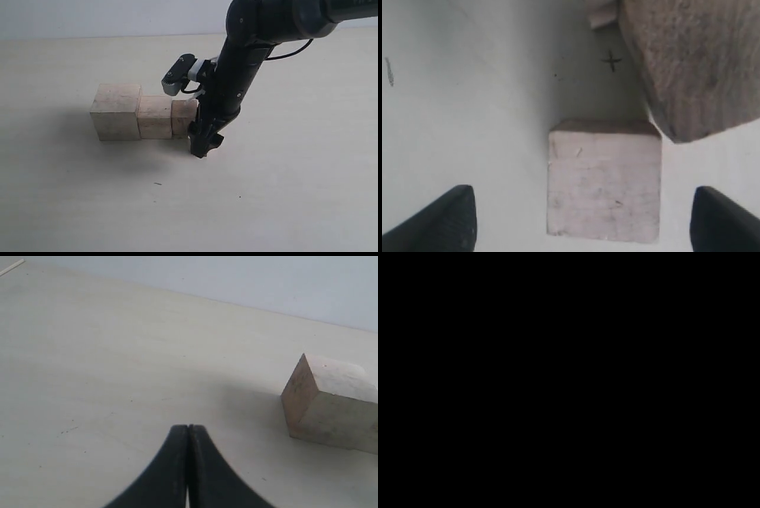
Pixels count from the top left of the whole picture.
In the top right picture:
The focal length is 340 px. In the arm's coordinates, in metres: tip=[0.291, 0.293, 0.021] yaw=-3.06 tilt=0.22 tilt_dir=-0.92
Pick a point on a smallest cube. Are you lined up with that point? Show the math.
Smallest cube: pixel (604, 180)
Where the gripper would land: (587, 210)
Error right in the image: about 0.006 m
Error up in the image: about 0.011 m
Image right, in the arm's axes = (cos(yaw), sin(yaw)) = (cos(-3.06), sin(-3.06)) = (-0.997, -0.082)
Image up, in the arm's axes = (-sin(yaw), cos(yaw)) = (0.082, -0.997)
Move = error right * image right + error up * image up = 0.006 * (-0.997, -0.082) + 0.011 * (0.082, -0.997) = (-0.005, -0.011) m
Goal = tip + move = (0.291, 0.293) + (-0.005, -0.011) = (0.286, 0.282) m
Length of the move = sqrt((-0.005)^2 + (-0.011)^2) = 0.012 m
Lined up (within 0.02 m)? 0.012 < 0.02, so yes
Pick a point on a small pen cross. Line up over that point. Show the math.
Small pen cross: pixel (610, 59)
Where the gripper would land: (587, 210)
Error right in the image: about 0.005 m
Error up in the image: about 0.053 m
Image right, in the arm's axes = (cos(yaw), sin(yaw)) = (cos(-3.06), sin(-3.06)) = (-0.997, -0.082)
Image up, in the arm's axes = (-sin(yaw), cos(yaw)) = (0.082, -0.997)
Move = error right * image right + error up * image up = 0.005 * (-0.997, -0.082) + 0.053 * (0.082, -0.997) = (-0.001, -0.053) m
Goal = tip + move = (0.291, 0.293) + (-0.001, -0.053) = (0.290, 0.240) m
Length of the move = sqrt((-0.001)^2 + (-0.053)^2) = 0.053 m
Lined up before the move (within 0.02 m)? 0.053 >= 0.02, so no
